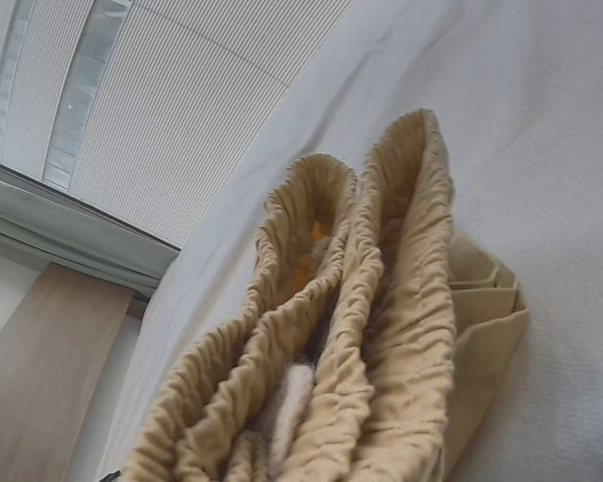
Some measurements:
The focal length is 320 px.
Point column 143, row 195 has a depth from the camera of 112.6 centimeters.
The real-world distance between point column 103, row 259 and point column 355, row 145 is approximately 113.7 centimeters.
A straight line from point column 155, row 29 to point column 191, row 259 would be 71.4 centimeters long.
